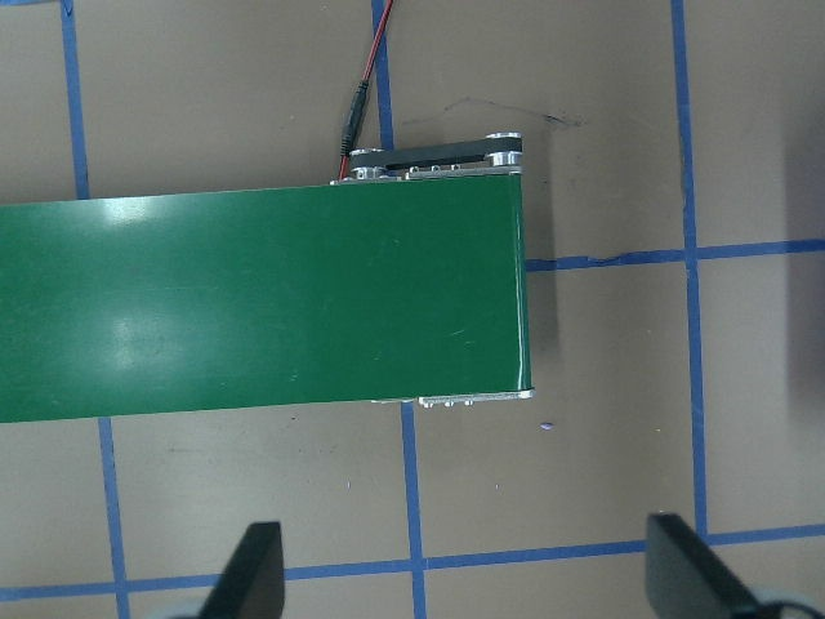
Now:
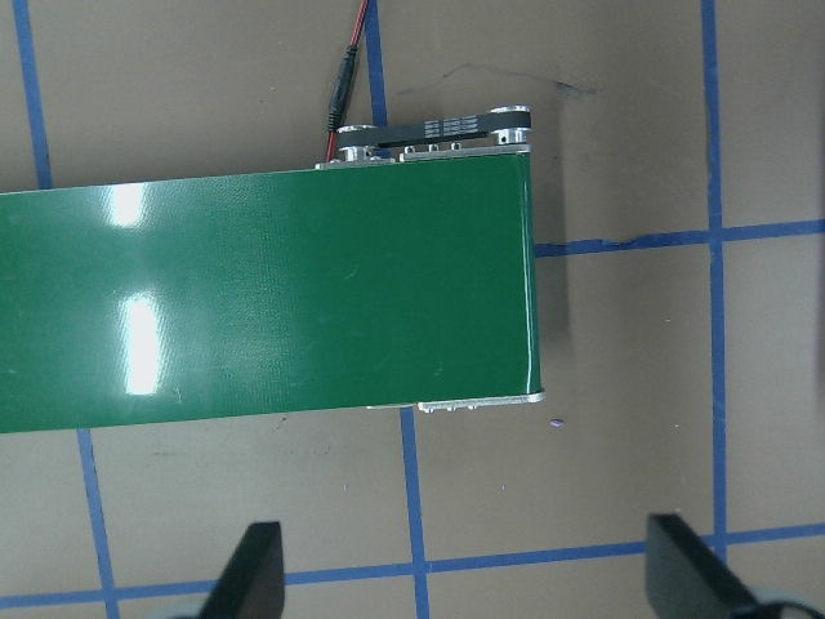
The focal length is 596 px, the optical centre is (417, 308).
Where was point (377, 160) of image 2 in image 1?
[385, 178]
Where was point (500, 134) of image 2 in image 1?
[495, 157]
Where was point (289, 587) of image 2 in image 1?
[290, 584]
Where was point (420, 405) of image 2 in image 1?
[420, 400]
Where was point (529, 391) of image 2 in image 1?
[520, 387]
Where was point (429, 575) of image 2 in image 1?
[427, 572]
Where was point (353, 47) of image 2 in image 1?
[365, 82]
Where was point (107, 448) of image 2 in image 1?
[126, 443]
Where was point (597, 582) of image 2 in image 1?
[586, 581]
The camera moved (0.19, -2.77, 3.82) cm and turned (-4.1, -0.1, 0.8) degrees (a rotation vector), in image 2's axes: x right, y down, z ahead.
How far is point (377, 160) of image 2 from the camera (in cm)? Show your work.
Same point in image 1: (385, 178)
Lens distortion: small
With the camera's turn undone = (385, 178) rotated by (4.1, 0.1, -0.8) degrees = (383, 133)
Disparity in y = 133 - 160 = -27 px
Pixels from centre = 133 - 308 = -175 px
Depth = (focal length * move down - pixels from centre * move ahead) / disparity = (596 * (-2.77) - (-175) * 3.82) / (-27) = (-1650.92 - (-668.5)) / (-27) = -982.42 / (-27) = 36.4 cm
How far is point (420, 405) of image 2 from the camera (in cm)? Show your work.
Same point in image 1: (420, 400)
Lens distortion: small
With the camera's turn undone = (420, 400) rotated by (4.1, 0.1, -0.8) degrees = (422, 357)
Disparity in y = 357 - 405 = -48 px
Pixels from centre = 357 - 308 = 49 px
Depth = (focal length * move down - pixels from centre * move ahead) / disparity = (596 * (-2.77) - 49 * 3.82) / (-48) = (-1650.92 - 187.18) / (-48) = -1838.1 / (-48) = 38.3 cm
